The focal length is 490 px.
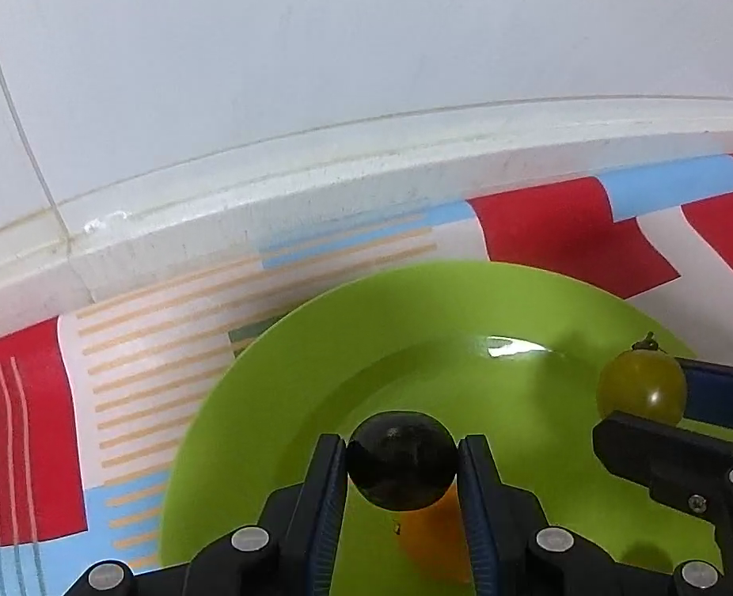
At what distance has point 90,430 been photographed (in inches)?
6.77

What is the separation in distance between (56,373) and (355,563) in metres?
0.149

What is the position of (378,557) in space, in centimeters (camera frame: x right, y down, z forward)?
(0.3, 8.2, 13.9)

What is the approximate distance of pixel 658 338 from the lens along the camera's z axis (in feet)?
0.574

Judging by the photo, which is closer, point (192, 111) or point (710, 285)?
point (192, 111)

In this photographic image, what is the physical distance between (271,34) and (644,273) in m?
0.213

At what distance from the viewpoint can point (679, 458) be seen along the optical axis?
90 millimetres

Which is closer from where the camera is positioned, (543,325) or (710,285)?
(543,325)

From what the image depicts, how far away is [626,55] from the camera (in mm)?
220

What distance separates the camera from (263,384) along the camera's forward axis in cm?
16.7

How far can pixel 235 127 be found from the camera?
0.188m

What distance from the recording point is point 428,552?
0.405ft

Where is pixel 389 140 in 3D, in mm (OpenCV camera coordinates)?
(10, -73, 216)

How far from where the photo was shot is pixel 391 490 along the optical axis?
10.7 cm

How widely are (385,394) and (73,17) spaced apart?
18.2cm

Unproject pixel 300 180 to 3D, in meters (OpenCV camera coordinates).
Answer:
(-0.029, -0.052, 0.208)

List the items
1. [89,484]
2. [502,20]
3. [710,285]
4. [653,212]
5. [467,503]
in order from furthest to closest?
[653,212] → [710,285] → [502,20] → [89,484] → [467,503]

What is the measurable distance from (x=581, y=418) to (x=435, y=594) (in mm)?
86

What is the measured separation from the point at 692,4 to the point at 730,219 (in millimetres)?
146

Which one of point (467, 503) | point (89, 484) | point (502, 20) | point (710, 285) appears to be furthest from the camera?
point (710, 285)

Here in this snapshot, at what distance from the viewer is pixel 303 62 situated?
0.178 metres

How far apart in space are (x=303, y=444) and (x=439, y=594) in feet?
0.224
